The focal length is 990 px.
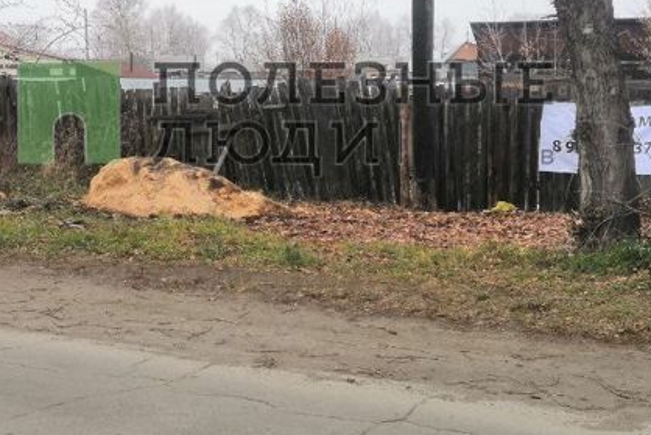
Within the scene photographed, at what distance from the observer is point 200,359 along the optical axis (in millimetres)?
6032

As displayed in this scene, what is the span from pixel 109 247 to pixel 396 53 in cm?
3036

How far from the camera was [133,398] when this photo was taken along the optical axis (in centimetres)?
528

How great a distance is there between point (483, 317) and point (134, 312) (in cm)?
247

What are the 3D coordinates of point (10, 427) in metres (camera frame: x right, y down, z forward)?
(-1.52, 1.00, 4.81)

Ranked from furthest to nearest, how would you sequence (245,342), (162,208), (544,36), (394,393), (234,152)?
(544,36) → (234,152) → (162,208) → (245,342) → (394,393)

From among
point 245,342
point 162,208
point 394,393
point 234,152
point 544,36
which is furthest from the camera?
point 544,36

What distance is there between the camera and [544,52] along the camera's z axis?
30.1 m

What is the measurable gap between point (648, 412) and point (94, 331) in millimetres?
3544

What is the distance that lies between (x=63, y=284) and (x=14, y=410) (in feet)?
10.1

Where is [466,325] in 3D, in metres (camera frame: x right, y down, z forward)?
(0.94, 0.71, 6.74)

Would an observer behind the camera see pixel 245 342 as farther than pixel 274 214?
No

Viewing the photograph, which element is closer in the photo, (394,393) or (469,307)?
(394,393)

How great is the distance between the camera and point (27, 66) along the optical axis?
15.9 meters

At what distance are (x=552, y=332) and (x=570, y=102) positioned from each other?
6.45 metres

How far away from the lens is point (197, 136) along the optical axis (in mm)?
14876

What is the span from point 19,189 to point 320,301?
7425 mm

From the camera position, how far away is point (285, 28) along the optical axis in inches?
1212

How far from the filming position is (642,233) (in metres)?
9.03

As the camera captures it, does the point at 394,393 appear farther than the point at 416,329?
No

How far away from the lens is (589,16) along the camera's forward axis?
27.1 feet

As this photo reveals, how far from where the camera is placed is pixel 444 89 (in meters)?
13.5

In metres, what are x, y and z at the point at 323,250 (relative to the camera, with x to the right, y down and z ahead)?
(-0.03, 0.29, 9.21)
